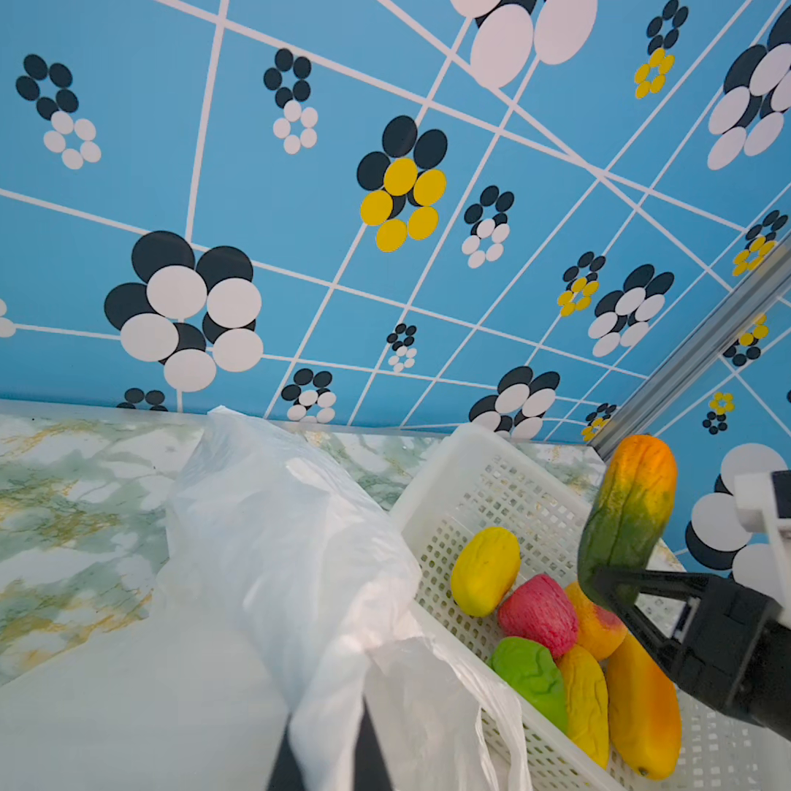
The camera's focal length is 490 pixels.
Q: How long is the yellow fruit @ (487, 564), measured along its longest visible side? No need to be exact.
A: 10 cm.
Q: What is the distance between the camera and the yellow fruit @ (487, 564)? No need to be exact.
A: 48 cm.
